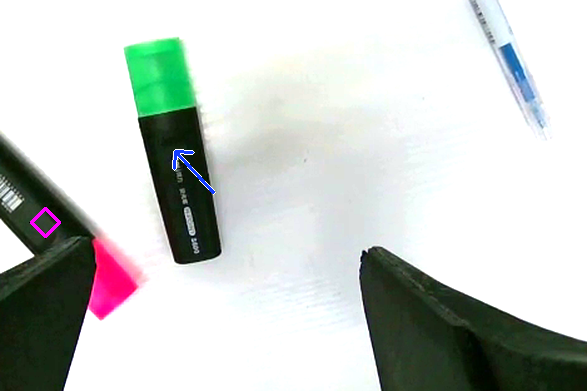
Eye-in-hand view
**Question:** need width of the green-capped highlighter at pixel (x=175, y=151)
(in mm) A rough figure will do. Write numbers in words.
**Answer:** Twenty-seven millimetres

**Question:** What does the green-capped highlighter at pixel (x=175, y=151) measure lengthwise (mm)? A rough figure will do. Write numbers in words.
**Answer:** One hundred three millimetres

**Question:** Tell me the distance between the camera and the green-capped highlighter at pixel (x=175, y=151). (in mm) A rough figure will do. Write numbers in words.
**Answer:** Two hundred twenty-five millimetres

